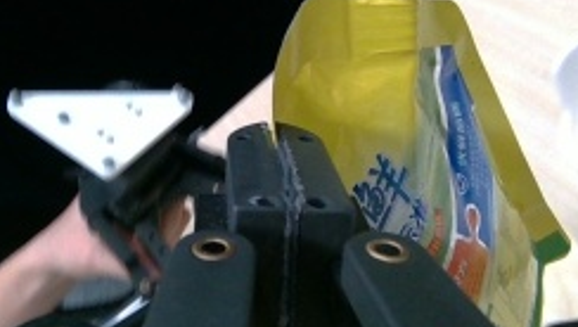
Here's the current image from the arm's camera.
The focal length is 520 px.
In the real scene, the surface at x=100, y=155 and the surface at x=522, y=93 are separated by 28.6 centimetres, point to point.
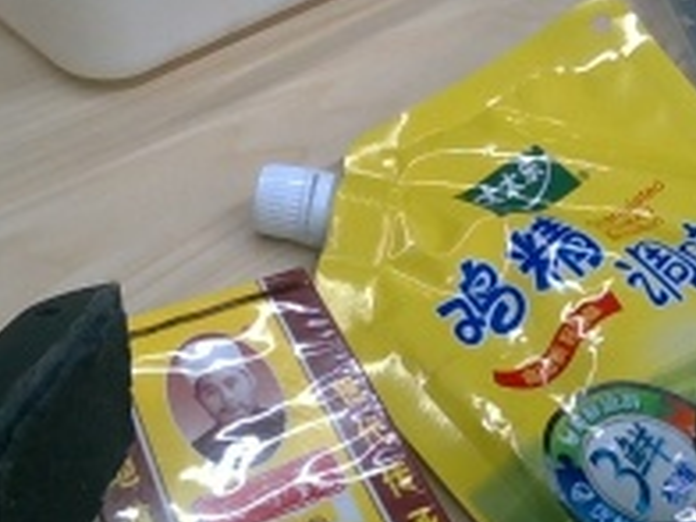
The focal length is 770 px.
In the real scene, the surface at x=584, y=211 and the surface at x=5, y=65 are separated by 19.5 centimetres, point to point.
